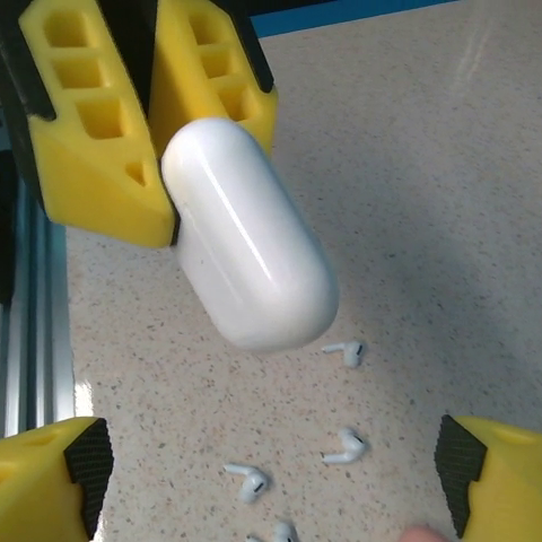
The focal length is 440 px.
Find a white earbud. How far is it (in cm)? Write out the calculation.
Pixel: (353, 445)
Edges: (337, 463), (356, 435)
Apparent size = √((356 - 337)² + (463 - 435)²) = 34 px
Actual size ≈ 2.4 cm
Distance = focal length · actual size / apparent size = 440 · 2.4 / 34 = 31.1 cm
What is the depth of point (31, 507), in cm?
6.4
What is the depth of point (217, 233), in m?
0.10
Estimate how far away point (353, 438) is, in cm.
31.4
